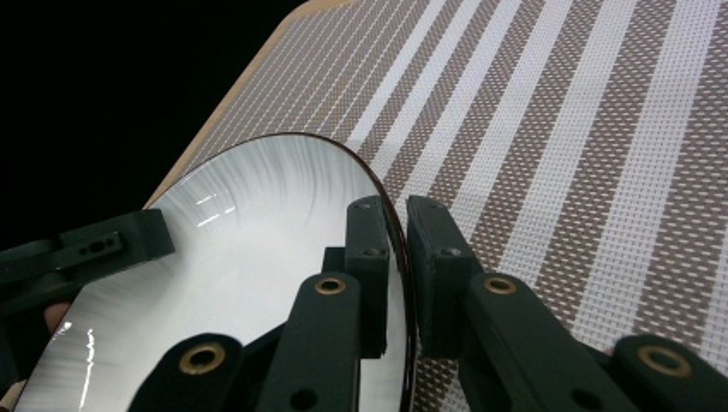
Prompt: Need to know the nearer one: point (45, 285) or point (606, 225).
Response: Point (606, 225), I think.

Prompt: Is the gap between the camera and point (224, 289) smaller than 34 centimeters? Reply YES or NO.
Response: YES.

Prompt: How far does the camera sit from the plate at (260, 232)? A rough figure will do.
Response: 17 centimeters, roughly.

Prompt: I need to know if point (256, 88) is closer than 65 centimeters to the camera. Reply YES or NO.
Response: YES.

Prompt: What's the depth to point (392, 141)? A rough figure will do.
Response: Depth: 16 centimeters.

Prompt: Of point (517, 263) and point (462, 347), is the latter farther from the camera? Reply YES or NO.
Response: NO.

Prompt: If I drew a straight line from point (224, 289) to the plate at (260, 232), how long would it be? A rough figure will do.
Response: It's about 3 centimeters.

